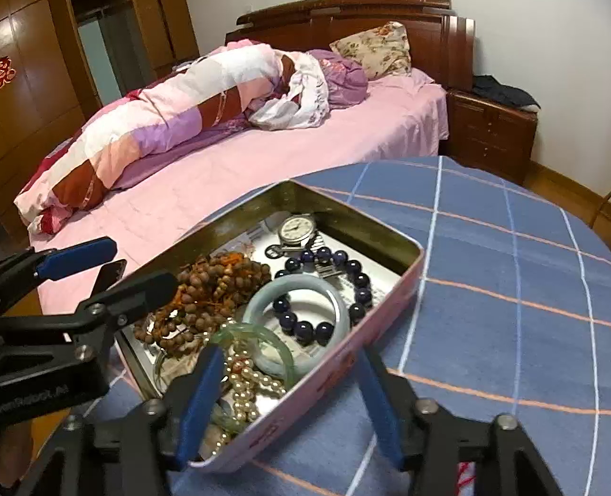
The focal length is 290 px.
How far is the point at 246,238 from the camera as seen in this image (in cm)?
26.4

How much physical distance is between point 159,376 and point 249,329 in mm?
80

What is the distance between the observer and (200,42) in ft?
7.937

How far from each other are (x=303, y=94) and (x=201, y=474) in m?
1.062

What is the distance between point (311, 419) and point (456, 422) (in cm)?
11.7

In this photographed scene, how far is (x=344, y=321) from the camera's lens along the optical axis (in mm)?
175

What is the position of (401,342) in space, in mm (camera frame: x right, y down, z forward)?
(68, 64, 188)

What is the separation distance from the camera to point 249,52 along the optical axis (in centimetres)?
84.6

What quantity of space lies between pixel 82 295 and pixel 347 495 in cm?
58.2

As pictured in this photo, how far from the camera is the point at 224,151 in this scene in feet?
2.765

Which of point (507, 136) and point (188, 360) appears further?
point (507, 136)

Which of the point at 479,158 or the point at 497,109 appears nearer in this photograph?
the point at 497,109

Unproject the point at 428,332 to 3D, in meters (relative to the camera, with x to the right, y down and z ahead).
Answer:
(0.089, 0.059, 0.190)

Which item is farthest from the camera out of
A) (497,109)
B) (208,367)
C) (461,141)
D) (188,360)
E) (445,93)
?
(461,141)

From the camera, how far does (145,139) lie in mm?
748

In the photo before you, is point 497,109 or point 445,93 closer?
point 497,109

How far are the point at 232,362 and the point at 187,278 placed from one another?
2.78 inches

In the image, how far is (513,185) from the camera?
0.999 ft

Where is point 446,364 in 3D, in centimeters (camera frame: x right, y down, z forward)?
(9.8, 7.6, 17.0)

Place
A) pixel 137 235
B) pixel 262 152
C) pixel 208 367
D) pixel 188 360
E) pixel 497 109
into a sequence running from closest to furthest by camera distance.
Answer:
pixel 208 367 < pixel 188 360 < pixel 137 235 < pixel 262 152 < pixel 497 109

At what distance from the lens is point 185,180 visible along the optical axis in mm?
729

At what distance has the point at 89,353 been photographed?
0.228 ft

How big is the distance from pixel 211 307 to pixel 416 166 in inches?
11.59
